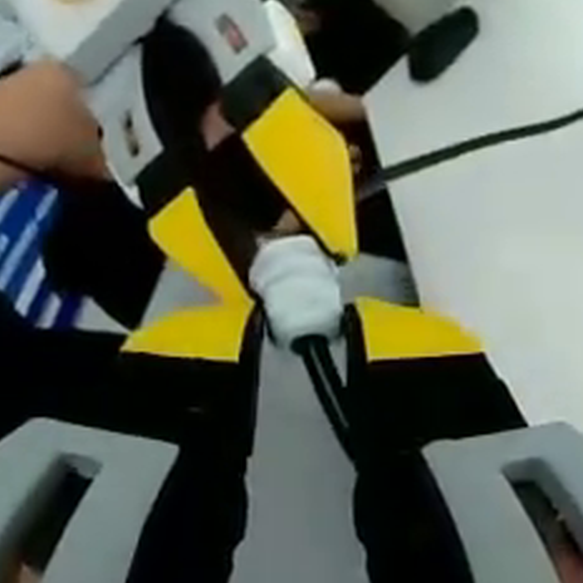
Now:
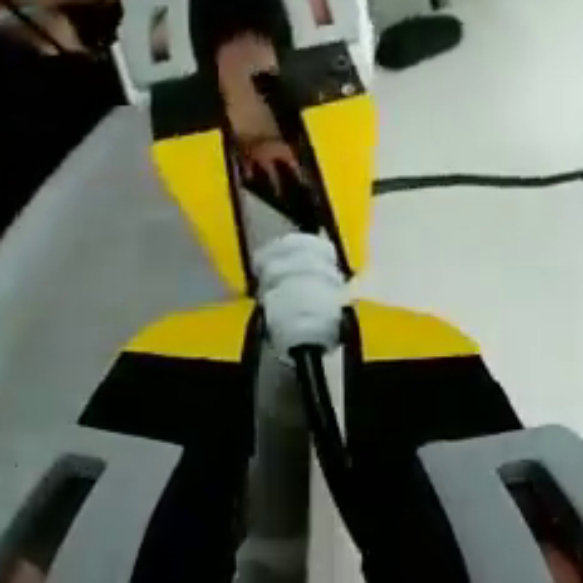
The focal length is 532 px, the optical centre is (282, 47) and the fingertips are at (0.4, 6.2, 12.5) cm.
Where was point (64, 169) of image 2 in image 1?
[157, 295]
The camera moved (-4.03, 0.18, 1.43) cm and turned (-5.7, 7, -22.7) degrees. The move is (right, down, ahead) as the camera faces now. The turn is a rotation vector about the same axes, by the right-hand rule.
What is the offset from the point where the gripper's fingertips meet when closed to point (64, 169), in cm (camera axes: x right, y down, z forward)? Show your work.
Same point in image 1: (157, 295)
Lens distortion: too large to triangulate
Estimated depth ≈ 31.1 cm
Right of the camera ≈ -13.8 cm
Down from the camera ≈ 7.7 cm
Offset = (right, down, depth) - fingertips = (-13.8, 7.7, 31.1) - (0.4, 6.2, 12.5) = (-14.2, 1.5, 18.6) cm
Between the fingers? no
